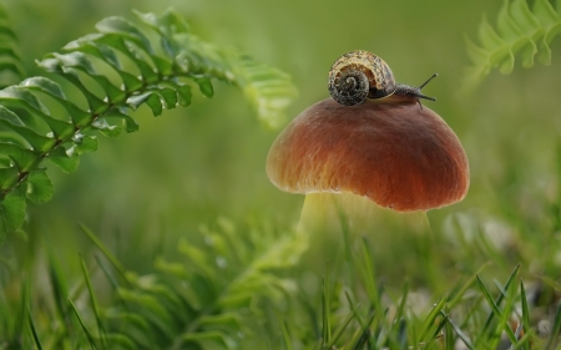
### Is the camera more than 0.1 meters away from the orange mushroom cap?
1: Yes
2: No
1

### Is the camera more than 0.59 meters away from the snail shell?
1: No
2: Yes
1

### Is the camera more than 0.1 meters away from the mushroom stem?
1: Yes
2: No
1

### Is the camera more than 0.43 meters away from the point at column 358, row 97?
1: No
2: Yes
1

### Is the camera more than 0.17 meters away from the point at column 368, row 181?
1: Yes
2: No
1

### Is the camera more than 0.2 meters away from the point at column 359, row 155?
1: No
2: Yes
2

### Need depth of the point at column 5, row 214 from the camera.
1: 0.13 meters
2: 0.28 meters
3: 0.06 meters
2

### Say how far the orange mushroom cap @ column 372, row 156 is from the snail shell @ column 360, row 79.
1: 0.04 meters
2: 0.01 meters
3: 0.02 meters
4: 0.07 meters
3

